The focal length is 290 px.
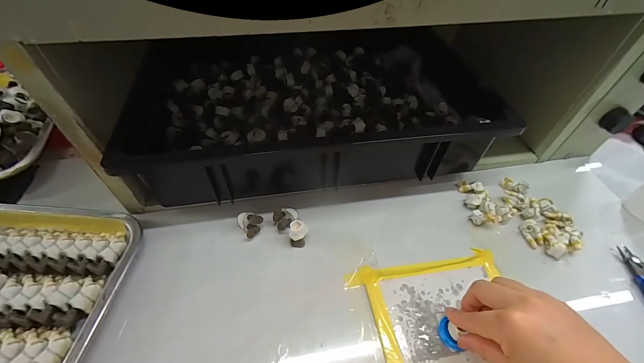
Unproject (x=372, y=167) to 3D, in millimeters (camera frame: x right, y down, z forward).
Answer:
(75, -21, 436)

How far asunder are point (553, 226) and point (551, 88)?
0.616 ft

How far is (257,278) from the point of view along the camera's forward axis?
31.3 centimetres

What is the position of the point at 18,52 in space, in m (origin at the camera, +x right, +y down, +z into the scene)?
(-0.212, -0.090, 0.204)

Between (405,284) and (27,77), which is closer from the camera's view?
(27,77)

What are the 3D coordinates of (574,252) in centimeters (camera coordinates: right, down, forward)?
(29.9, 8.4, 34.4)

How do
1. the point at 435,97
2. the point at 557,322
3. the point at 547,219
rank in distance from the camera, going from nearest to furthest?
the point at 557,322 < the point at 547,219 < the point at 435,97

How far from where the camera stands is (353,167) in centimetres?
43.4

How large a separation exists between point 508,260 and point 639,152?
351 mm

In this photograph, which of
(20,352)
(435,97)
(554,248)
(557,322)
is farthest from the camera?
(435,97)

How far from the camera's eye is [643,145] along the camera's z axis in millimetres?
473

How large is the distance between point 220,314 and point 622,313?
1.353ft

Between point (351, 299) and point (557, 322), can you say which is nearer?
point (557, 322)

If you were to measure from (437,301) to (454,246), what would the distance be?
0.076 m

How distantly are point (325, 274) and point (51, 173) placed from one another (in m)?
0.409

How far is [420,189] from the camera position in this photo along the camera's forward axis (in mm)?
408

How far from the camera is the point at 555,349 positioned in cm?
18.9

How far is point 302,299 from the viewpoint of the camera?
11.80 inches

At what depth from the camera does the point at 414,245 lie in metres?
0.344

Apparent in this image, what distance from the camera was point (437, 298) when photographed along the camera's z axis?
30.2 cm

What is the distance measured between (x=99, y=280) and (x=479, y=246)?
0.416 meters

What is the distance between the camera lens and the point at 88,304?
0.890ft
